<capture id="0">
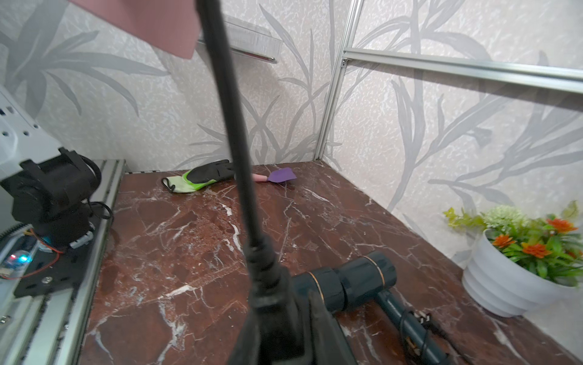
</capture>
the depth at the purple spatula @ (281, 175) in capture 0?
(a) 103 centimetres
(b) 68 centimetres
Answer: b
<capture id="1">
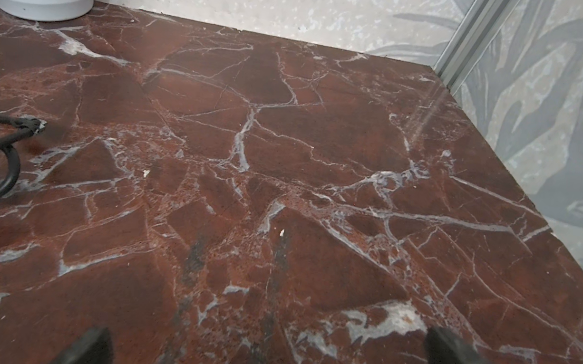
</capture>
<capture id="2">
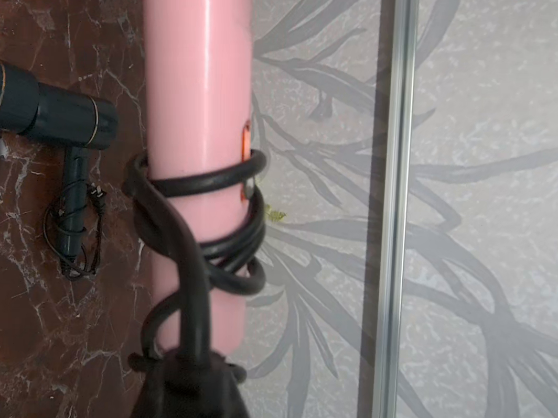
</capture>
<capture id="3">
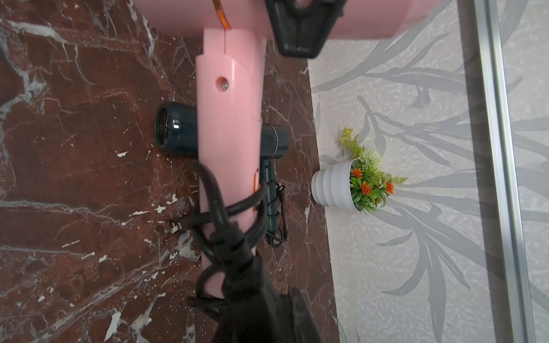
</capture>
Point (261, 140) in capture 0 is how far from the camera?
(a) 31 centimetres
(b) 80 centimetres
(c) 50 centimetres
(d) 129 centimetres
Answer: b
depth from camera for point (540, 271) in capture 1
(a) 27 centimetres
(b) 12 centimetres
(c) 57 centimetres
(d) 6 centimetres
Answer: a
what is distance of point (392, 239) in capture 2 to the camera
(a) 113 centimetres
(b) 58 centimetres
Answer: b
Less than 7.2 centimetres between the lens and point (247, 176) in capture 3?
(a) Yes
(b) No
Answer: b
